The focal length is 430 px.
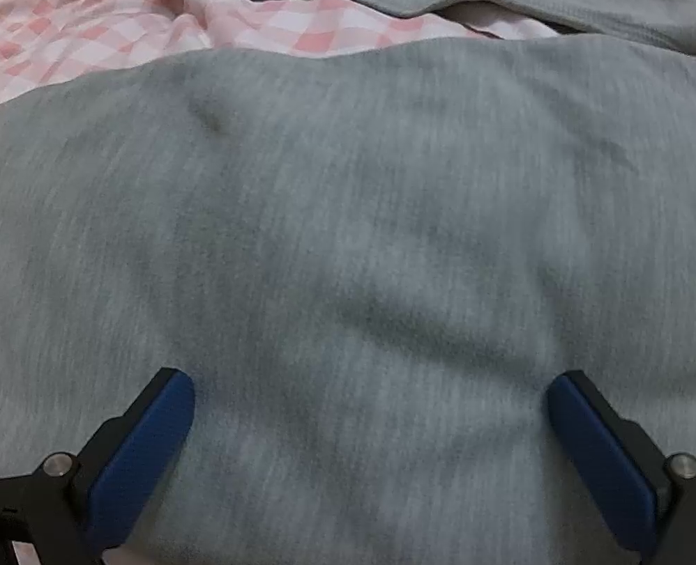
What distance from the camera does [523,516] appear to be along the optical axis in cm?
8.2

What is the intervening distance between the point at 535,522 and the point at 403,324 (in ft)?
0.189

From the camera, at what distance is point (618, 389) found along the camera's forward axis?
8.9cm

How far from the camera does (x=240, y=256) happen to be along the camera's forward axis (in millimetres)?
97

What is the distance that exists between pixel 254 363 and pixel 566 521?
0.083 metres

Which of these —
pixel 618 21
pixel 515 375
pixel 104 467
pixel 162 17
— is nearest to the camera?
pixel 104 467

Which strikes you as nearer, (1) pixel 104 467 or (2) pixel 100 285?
(1) pixel 104 467

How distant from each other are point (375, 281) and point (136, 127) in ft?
0.281

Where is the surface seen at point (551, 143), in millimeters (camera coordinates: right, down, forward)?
(58, -39, 107)

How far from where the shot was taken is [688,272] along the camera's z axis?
0.293 feet

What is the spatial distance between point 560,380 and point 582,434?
15mm

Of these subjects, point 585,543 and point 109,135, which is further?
point 109,135

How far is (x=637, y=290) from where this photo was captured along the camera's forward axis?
90mm

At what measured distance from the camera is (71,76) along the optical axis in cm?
14.5

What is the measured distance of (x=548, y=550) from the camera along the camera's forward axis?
7.8 cm

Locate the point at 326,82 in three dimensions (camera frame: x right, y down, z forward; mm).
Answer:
(-7, -60, 119)

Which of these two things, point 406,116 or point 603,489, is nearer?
point 603,489

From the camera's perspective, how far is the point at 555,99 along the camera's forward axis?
0.381 feet

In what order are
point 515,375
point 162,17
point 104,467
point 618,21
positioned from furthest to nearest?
1. point 162,17
2. point 618,21
3. point 515,375
4. point 104,467

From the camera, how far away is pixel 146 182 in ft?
0.350

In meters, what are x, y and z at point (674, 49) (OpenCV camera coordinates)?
(0.143, -0.100, 0.125)

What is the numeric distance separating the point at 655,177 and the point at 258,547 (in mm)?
146

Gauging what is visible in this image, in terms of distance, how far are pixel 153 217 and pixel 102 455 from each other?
0.062m
